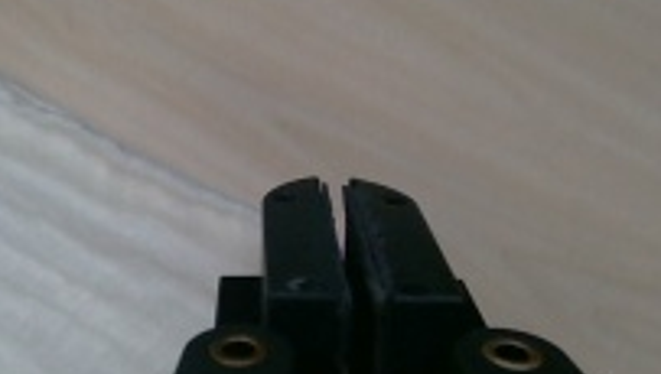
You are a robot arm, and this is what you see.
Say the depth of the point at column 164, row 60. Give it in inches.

About 8.6 inches from the camera.

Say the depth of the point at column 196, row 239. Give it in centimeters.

About 18.4 centimeters.

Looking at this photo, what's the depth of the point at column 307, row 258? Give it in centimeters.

About 8.5 centimeters.

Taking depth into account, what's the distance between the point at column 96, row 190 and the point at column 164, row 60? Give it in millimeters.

Somewhere around 51 millimeters.

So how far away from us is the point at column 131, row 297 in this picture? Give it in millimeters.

Looks like 174 millimeters.

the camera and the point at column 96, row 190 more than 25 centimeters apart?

no

